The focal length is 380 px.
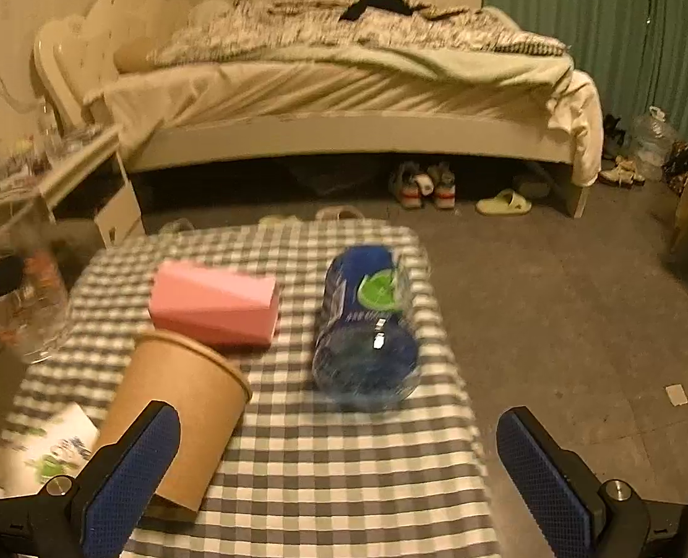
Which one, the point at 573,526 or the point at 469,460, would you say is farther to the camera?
the point at 469,460

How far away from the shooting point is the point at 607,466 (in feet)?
2.095

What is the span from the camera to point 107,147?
3.468 ft

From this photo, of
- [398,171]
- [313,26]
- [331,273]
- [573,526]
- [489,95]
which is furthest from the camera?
[398,171]

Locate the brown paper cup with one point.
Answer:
[183,419]

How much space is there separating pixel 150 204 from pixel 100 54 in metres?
0.746

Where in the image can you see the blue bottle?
(365,339)

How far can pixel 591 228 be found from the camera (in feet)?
4.442

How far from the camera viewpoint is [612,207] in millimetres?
1503

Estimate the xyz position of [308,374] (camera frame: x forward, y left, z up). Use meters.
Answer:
(0.284, 0.027, -0.072)

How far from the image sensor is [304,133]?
1.229 m

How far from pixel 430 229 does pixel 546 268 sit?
436mm

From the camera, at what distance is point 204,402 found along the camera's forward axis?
196 millimetres

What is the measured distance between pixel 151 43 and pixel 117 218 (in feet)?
2.731

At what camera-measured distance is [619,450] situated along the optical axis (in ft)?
2.173

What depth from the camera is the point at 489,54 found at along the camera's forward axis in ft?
3.498

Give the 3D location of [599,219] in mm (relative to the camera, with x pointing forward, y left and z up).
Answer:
(1413, -1139, 278)

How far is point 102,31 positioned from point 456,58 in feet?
4.870

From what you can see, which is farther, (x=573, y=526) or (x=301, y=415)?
(x=301, y=415)
